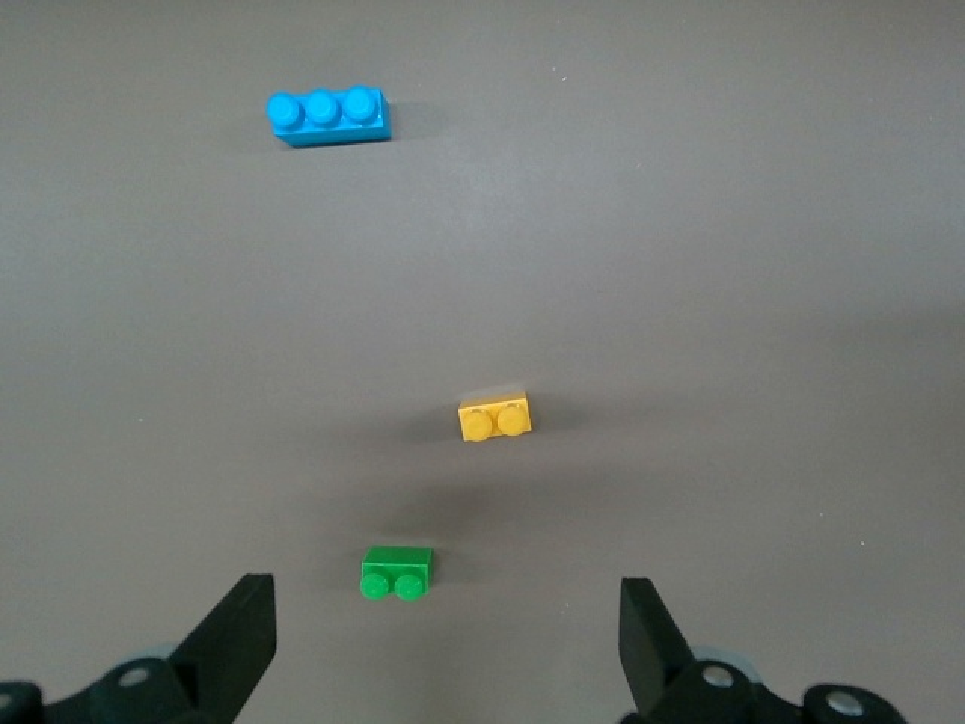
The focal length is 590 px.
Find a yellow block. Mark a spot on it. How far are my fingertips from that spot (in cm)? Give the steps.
Where the fingertips would meet: at (450, 589), depth: about 16.4 cm
Yellow block: at (501, 415), depth: about 51.2 cm
Ahead = object depth - fingertip depth = 51.2 - 16.4 = 34.8 cm
Right of the fingertips: about 2.3 cm
Down from the fingertips: about -2.1 cm
Distance = sqrt(ahead^2 + right^2 + down^2) = sqrt(34.8^2 + 2.3^2 + (-2.1)^2) = 34.9 cm
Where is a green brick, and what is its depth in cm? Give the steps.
Position in the image: (394, 569)
Edge pixels: (362, 573), (430, 573)
Span in pixels = 430 - 362 = 68 px
True span: about 6.3 cm
Depth = focal length * true span / span in pixels = 590 * 6.3 / 68 = 54.7 cm
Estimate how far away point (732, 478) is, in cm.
57.1
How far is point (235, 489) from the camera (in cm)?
57.7
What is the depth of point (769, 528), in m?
0.578
